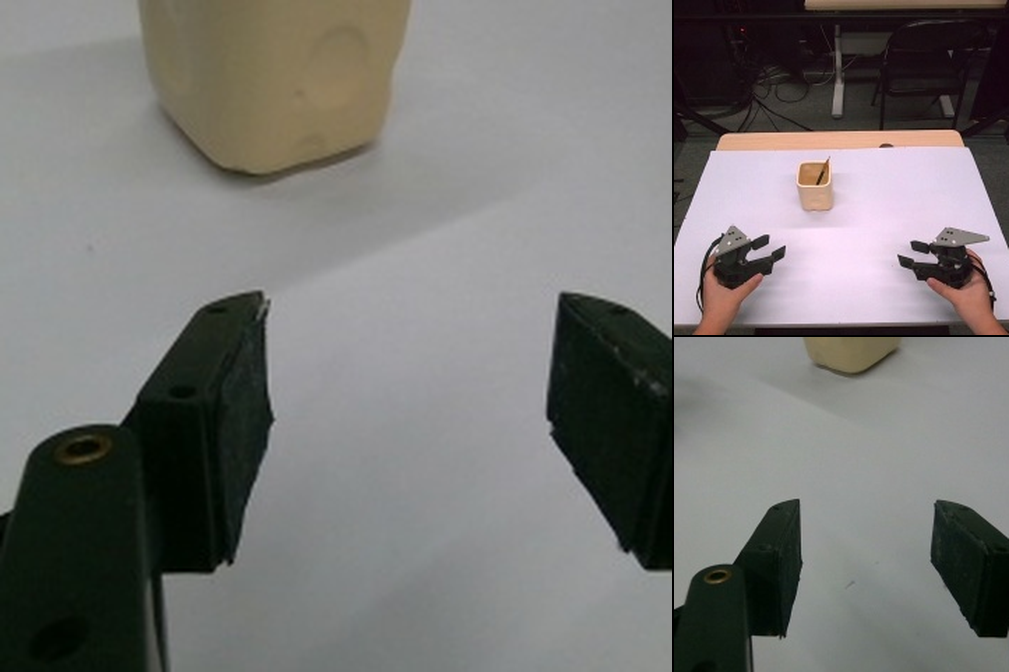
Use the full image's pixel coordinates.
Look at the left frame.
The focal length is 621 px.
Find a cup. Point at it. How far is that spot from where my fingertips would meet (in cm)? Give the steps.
Where the fingertips would meet: pixel (425, 352), depth ≈ 11.2 cm
Cup: pixel (274, 78), depth ≈ 20.5 cm
Ahead = object depth - fingertip depth = 20.5 - 11.2 = 9.3 cm
Right of the fingertips ≈ -4.2 cm
Down from the fingertips ≈ -9.0 cm
Distance = sqrt(ahead^2 + right^2 + down^2) = sqrt(9.3^2 + (-4.2)^2 + (-9.0)^2) = 13.6 cm
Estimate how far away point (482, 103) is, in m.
0.305
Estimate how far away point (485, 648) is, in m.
0.146
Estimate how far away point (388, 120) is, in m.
0.282
